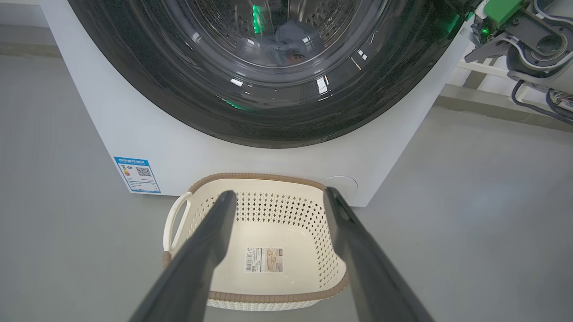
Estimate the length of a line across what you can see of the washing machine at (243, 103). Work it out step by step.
Physical size ≈ 55.8 cm
Edge pixels: (84, 103), (432, 103)
Apparent size = 432 − 84 = 348 px
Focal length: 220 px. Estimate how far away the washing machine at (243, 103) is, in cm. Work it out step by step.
Distance = focal length × physical size / apparent size = 220 × 55.8 / 348 = 35.3 cm
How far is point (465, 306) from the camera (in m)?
0.422
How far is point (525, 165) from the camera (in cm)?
88.4
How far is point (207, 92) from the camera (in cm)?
30.7
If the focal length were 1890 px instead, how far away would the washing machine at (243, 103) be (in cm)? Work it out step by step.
Distance = focal length × physical size / apparent size = 1890 × 55.8 / 348 = 303.1 cm
